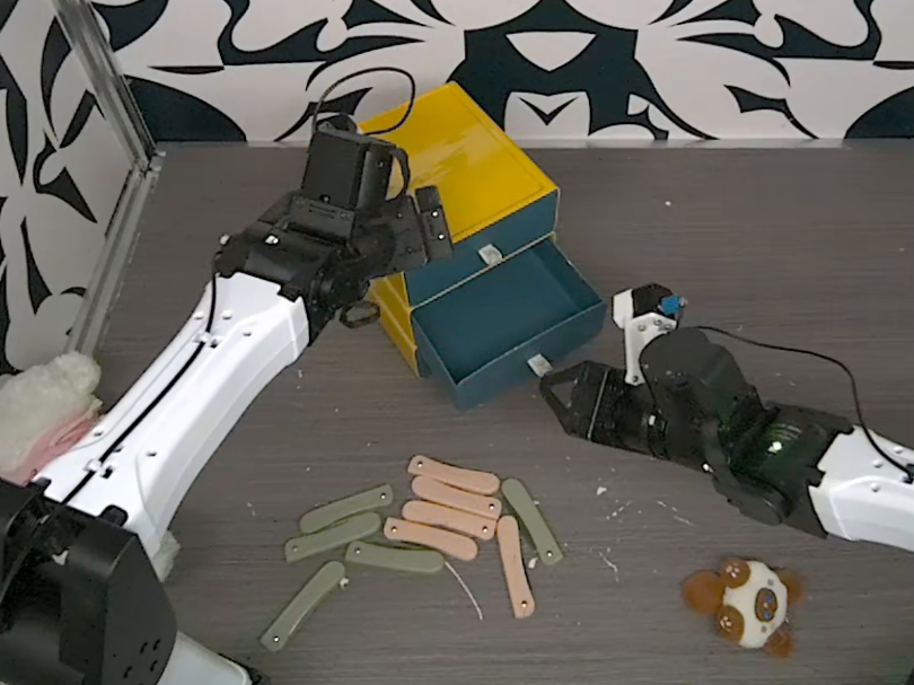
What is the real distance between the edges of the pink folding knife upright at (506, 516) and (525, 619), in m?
0.10
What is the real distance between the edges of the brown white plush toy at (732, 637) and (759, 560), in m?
0.07
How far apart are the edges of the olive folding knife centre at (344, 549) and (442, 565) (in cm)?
10.0
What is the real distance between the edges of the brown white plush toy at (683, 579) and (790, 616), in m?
0.10
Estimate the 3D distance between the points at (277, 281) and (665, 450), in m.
0.34
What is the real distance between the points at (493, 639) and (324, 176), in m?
0.48
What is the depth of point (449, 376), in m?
0.84
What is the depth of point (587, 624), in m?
0.83
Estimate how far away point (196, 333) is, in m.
0.52
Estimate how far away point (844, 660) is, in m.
0.82
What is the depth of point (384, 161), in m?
0.65
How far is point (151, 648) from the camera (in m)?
0.46
